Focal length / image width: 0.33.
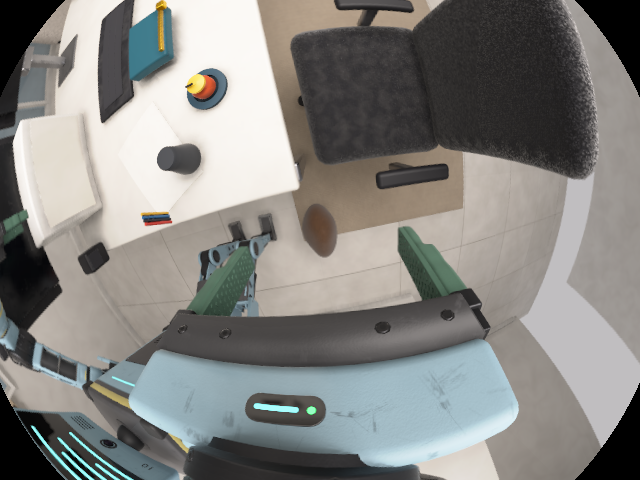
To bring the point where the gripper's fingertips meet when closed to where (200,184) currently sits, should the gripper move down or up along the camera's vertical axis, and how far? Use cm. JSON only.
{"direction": "up", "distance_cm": 15.6}

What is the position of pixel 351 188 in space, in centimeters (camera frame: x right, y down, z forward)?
(19.8, -32.3, 128.8)

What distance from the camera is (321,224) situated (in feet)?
3.475

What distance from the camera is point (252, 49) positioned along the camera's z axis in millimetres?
350

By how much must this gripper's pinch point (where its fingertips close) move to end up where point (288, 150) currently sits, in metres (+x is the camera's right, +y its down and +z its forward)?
(-0.078, -0.223, 0.323)

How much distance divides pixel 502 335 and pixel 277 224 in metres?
3.351

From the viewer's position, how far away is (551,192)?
1.323m

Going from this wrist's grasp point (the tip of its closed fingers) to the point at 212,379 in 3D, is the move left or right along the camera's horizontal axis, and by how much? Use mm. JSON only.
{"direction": "left", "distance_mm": 31}

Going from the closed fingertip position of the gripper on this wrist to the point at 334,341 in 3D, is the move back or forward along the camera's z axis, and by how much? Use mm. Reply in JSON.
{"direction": "back", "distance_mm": 98}

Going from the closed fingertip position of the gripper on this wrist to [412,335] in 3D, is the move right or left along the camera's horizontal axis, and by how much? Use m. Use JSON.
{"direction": "right", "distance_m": 0.024}

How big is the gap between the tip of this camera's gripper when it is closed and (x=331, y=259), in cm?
137.3

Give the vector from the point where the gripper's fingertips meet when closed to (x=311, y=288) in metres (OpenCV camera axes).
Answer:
(-0.068, 0.373, 1.469)

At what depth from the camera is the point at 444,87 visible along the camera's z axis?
0.487m

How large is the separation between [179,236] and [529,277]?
13.153 ft

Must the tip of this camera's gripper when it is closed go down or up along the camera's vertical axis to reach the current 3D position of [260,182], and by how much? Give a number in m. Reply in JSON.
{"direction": "up", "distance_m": 0.151}

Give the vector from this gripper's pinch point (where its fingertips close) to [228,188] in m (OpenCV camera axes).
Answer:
(-0.240, -0.141, 0.352)

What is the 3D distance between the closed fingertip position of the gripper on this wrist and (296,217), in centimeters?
123.4

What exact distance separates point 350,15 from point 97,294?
3.696 meters

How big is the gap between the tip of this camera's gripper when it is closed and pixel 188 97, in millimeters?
546

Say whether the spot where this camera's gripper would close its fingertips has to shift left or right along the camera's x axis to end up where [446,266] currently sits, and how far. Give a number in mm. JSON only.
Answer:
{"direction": "right", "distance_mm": 62}
